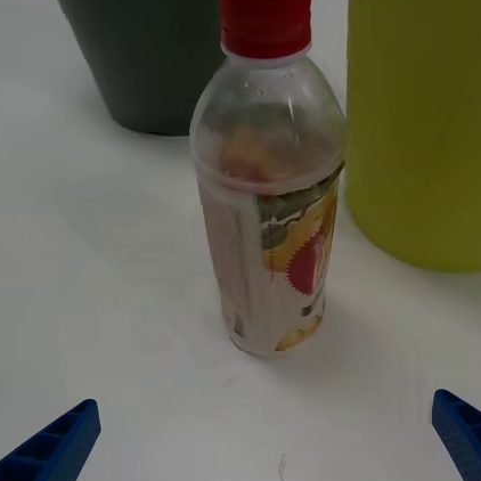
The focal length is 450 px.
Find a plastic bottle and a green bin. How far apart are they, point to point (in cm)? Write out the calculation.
Plastic bottle: pixel (269, 210), depth ≈ 18.1 cm
Green bin: pixel (445, 84), depth ≈ 21.7 cm
Offset in the image plane ≈ 10.9 cm
Depth offset = 21.7 - 18.1 = 3.6 cm
Total distance = sqrt(offset in the image plane^2 + depth offset^2) = sqrt(10.9^2 + 3.6^2) = 11.5 cm
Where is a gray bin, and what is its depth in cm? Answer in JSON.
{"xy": [141, 16], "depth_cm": 33.8}
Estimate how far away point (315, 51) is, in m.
0.525
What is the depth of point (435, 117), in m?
0.232
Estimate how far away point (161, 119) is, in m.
0.418
